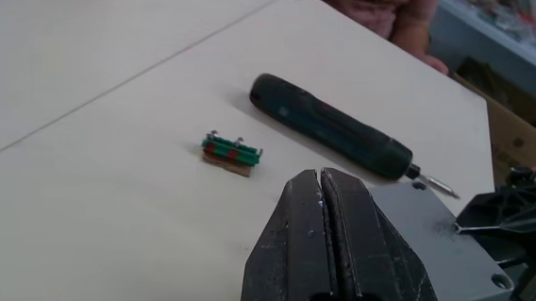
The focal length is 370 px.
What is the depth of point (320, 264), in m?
0.06
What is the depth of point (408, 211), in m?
0.18
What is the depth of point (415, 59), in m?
0.71
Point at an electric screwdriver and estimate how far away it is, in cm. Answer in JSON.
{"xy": [332, 126], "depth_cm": 35.3}
